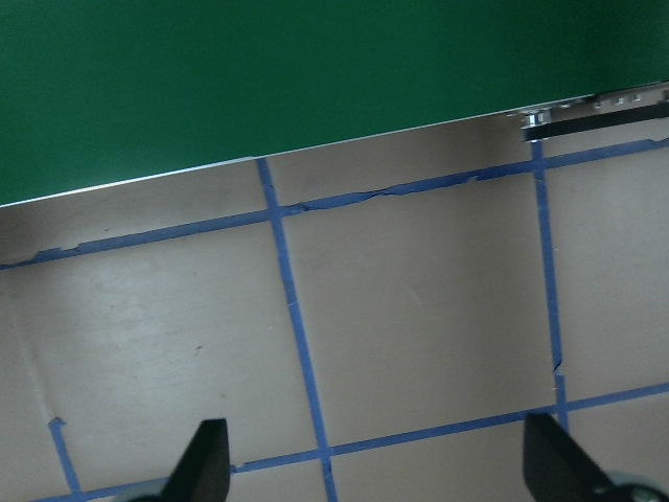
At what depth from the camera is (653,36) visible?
35.0 cm

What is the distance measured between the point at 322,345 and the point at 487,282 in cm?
16.5

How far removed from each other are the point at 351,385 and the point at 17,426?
320mm

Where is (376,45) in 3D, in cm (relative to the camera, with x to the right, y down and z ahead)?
(2.7, -14.4, 34.1)

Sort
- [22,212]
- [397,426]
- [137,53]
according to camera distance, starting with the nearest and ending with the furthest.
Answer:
[137,53] → [22,212] → [397,426]

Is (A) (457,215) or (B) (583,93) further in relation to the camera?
(A) (457,215)

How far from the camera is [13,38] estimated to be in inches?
12.94

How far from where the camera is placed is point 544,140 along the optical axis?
42.7 cm

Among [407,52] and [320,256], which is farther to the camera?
[320,256]

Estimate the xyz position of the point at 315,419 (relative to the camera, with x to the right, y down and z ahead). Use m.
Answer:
(-0.023, 0.164, 0.468)

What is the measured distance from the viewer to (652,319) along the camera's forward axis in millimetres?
464

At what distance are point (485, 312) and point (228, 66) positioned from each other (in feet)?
1.011

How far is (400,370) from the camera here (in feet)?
1.517

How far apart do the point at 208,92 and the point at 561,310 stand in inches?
14.40

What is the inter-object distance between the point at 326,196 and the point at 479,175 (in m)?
0.137

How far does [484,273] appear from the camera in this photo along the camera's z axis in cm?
44.8

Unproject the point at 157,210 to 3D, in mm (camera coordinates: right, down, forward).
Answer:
(-159, -35, 424)

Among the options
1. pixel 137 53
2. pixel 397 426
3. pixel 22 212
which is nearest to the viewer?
pixel 137 53

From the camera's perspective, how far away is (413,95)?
347 millimetres

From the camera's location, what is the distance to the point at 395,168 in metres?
0.426

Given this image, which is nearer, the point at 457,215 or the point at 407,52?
the point at 407,52

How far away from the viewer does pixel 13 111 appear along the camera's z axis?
338 mm

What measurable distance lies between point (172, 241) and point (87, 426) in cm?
20.1
